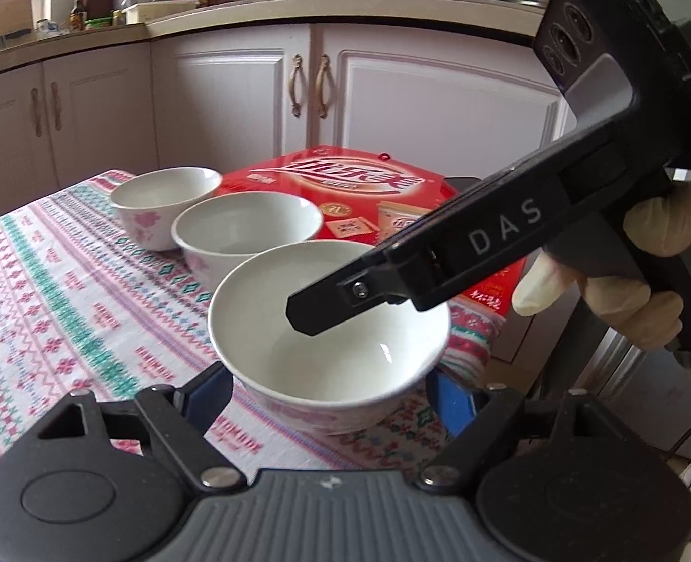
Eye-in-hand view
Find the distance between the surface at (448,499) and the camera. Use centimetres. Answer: About 5.5 centimetres
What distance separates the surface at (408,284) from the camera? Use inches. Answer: About 3.8 inches
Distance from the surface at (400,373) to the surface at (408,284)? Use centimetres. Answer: About 8.0 centimetres
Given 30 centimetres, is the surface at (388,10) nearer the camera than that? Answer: Nope
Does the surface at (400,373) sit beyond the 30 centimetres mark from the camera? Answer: Nope
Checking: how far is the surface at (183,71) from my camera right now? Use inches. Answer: About 34.6 inches
